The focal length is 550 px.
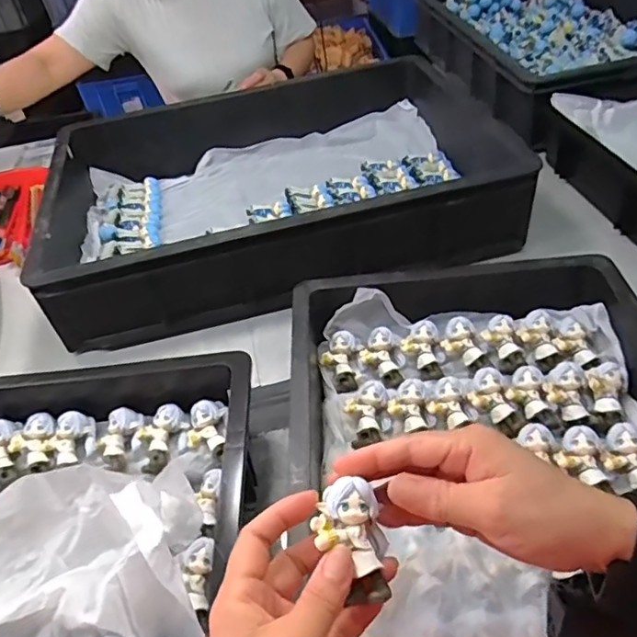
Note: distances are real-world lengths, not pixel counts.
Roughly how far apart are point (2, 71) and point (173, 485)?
90.3cm

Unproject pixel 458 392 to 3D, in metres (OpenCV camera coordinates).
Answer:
(0.124, 0.065, 0.490)

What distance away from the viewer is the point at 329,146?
2.935 ft

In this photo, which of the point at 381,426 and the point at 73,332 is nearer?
the point at 381,426

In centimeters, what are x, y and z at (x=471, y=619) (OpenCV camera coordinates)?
(10.3, 20.4, 37.5)

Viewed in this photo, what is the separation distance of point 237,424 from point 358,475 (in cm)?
16.2

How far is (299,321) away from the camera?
515mm

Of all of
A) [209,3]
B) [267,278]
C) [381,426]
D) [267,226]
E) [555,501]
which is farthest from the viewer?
[209,3]

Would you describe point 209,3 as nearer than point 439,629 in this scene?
No

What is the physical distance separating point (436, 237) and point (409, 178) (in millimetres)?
134

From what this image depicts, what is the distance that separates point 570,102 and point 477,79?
0.21 meters

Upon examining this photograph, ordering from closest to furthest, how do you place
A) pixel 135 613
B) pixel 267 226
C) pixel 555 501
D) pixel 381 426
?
pixel 555 501
pixel 135 613
pixel 381 426
pixel 267 226

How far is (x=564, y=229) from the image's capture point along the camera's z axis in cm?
73.1

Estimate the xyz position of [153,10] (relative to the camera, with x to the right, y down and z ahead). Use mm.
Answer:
(-317, -590, 1036)

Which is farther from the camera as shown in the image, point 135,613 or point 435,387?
point 435,387

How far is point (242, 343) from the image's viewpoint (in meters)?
0.64

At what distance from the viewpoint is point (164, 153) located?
2.873ft

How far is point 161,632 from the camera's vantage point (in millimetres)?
367

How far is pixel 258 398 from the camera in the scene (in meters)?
0.57

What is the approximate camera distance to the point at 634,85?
0.75 metres

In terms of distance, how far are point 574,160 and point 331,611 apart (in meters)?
0.67

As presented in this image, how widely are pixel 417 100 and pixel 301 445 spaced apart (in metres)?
0.67

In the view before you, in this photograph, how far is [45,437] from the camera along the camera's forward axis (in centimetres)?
49.3
